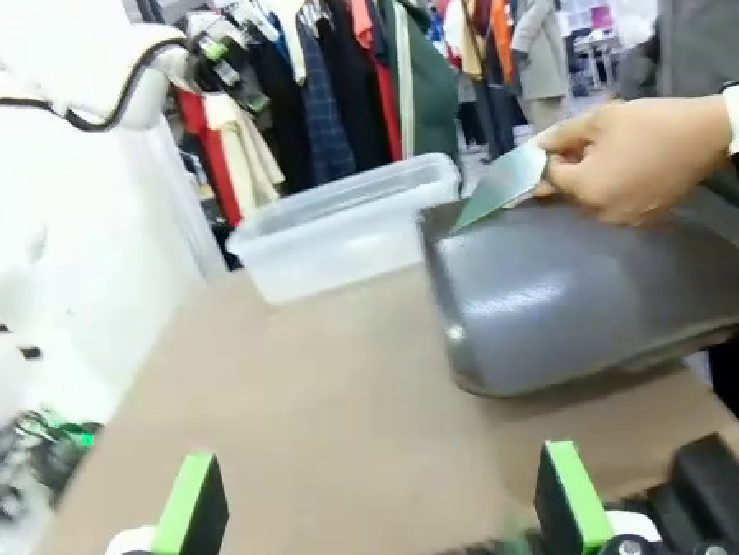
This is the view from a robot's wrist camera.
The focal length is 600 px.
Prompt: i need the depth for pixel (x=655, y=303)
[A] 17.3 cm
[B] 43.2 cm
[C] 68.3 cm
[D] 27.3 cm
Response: [B] 43.2 cm

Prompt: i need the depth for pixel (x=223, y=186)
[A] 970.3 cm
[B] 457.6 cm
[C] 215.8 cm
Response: [C] 215.8 cm

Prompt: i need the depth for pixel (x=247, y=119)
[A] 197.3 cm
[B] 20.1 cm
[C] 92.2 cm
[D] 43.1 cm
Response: [A] 197.3 cm

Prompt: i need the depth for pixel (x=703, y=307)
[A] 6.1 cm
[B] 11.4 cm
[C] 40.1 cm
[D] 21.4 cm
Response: [C] 40.1 cm

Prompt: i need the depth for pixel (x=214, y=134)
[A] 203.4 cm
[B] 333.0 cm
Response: [A] 203.4 cm

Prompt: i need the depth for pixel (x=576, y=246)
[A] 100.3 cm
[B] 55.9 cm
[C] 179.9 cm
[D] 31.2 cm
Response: [B] 55.9 cm

